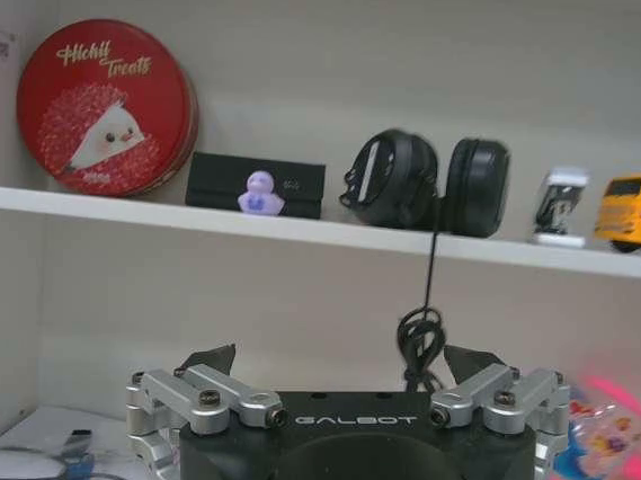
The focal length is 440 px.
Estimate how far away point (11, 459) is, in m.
0.484
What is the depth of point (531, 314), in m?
0.626
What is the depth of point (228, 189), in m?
0.523
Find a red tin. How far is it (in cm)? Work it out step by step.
Location: (105, 107)
Endpoints: (41, 44), (171, 175)
Apparent size = √((171 − 41)² + (175 − 44)²) = 185 px
True size ≈ 22.2 cm
Distance = focal length × true size ÷ apparent size = 440 × 22.2 ÷ 185 = 52.8 cm
